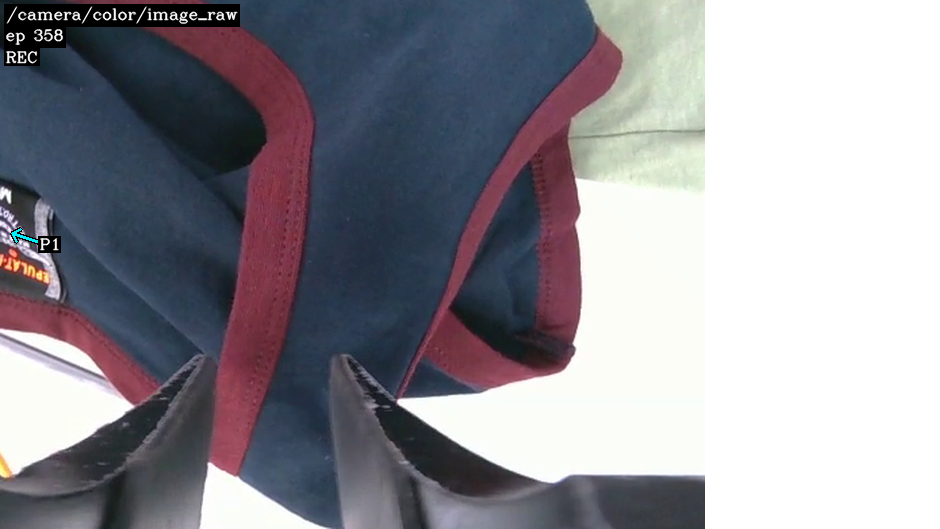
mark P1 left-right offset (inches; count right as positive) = -3.6
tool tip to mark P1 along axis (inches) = 2.2
